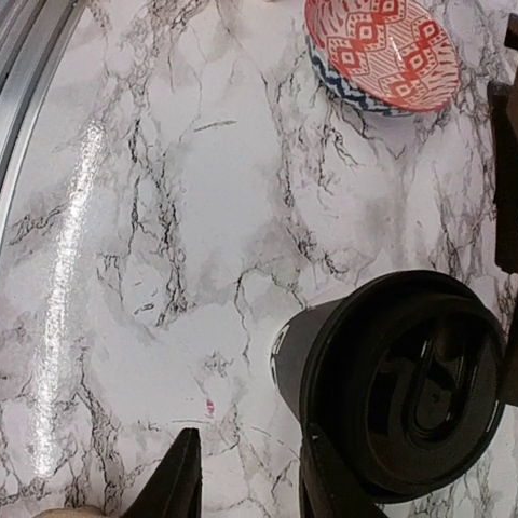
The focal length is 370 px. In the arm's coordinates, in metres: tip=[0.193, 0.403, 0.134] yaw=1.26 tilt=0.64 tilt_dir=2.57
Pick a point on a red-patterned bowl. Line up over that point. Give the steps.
Red-patterned bowl: pixel (386, 45)
Where the gripper would land: (210, 376)
Offset right in the picture ≈ 0.133 m
Offset up in the picture ≈ 0.239 m
Picture right, in the arm's axes = (cos(yaw), sin(yaw)) = (cos(1.26), sin(1.26)) = (0.306, 0.952)
Picture up, in the arm's axes = (-sin(yaw), cos(yaw)) = (-0.952, 0.306)
Move = offset right × picture right + offset up × picture up = 0.133 × (0.306, 0.952) + 0.239 × (-0.952, 0.306) = (-0.187, 0.200) m
New position = tip + move = (0.193, 0.403) + (-0.187, 0.200) = (0.006, 0.603) m
Distance to move = √((-0.187)² + 0.200²) = 0.274 m
Lined up before moving (within 0.02 m)? 0.274 ≥ 0.02, so no
